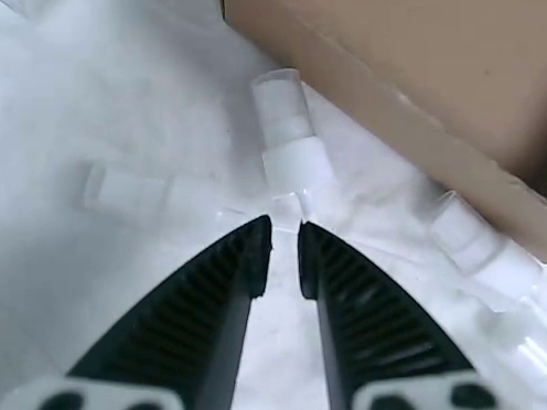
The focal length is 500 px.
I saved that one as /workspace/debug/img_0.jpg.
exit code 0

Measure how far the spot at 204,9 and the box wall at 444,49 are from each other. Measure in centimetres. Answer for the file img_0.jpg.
10.1 centimetres.

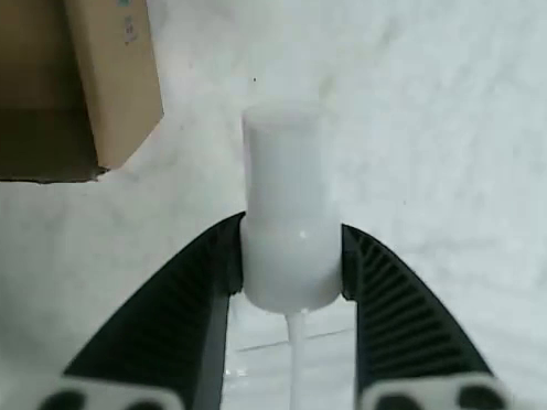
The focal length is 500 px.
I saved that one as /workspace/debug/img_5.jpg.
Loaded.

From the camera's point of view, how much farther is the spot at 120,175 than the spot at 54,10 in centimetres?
3.2 centimetres.

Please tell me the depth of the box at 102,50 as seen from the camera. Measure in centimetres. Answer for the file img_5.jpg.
13.6 centimetres.

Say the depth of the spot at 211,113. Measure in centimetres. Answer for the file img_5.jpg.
19.5 centimetres.

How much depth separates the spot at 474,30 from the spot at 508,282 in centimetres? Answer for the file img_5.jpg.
4.2 centimetres.

